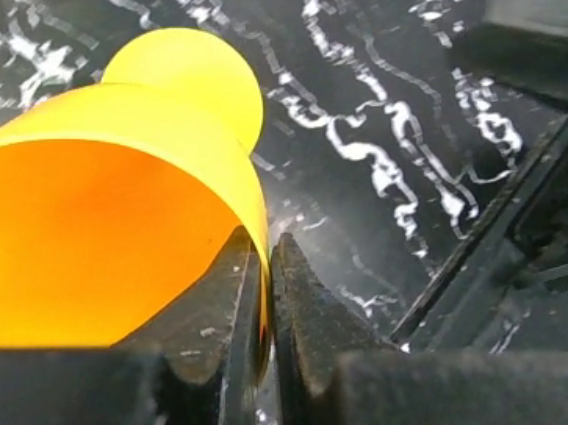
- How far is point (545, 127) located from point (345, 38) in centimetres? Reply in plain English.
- About 19.0 cm apart.
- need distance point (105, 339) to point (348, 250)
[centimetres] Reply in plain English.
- Around 26.8 cm.
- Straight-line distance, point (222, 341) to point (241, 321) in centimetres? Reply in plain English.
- 1.0 cm
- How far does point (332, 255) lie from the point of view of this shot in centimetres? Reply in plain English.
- That's 40.9 cm.
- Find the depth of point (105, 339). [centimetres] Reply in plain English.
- About 16.2 cm.
